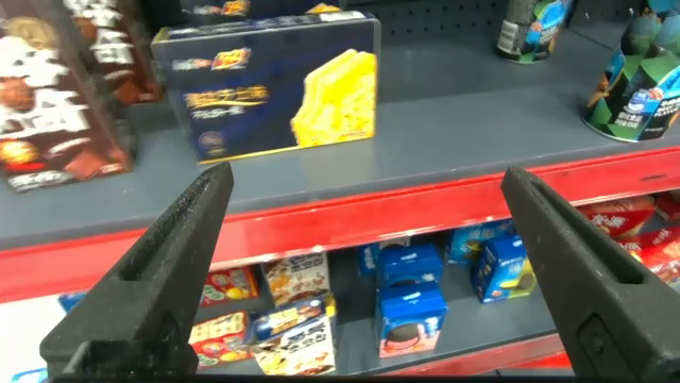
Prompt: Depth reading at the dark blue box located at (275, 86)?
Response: 10.8 in

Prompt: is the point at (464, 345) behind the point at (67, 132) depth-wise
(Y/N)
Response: Y

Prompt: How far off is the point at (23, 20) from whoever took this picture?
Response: 8.5 in

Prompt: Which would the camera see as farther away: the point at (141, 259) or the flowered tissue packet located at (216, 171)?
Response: not found

